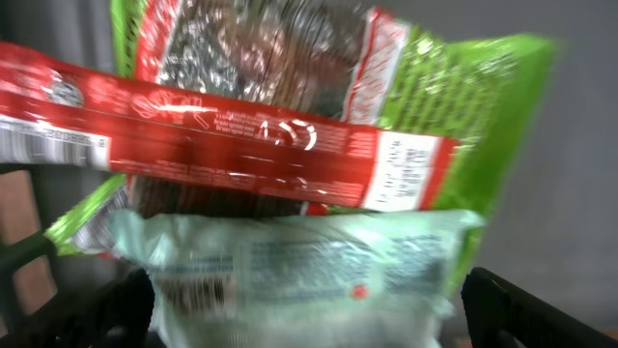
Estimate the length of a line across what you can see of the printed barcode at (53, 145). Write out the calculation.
Actual size ≈ 1.1 cm
Endpoints: (53, 163), (55, 126)
Apparent size = sqrt((55 - 53)^2 + (163 - 126)^2) = 37 px
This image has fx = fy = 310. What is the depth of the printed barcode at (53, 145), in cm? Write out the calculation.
Distance from the camera = focal length * actual size / apparent size = 310 * 1.1 / 37 = 9.2 cm
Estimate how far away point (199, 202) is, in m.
0.11
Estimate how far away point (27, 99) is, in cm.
8.5
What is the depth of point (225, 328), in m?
0.11
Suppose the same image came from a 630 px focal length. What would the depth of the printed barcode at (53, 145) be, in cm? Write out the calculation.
Distance from the camera = focal length * actual size / apparent size = 630 * 1.1 / 37 = 18.7 cm
